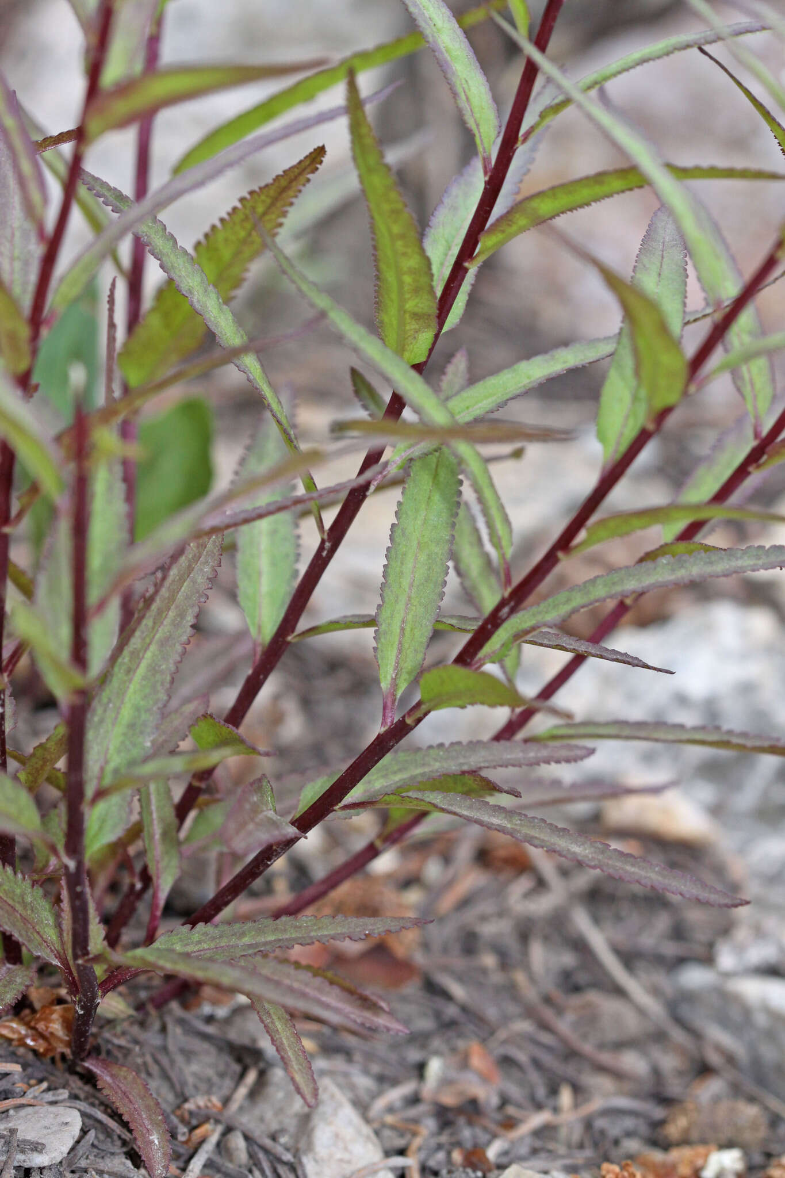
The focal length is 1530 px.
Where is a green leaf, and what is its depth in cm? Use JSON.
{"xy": [686, 219], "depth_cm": 33.8}
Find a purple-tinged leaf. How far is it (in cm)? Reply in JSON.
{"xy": [168, 197], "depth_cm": 34.9}
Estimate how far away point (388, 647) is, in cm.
43.5
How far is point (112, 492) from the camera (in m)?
0.359
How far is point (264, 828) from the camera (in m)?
0.395
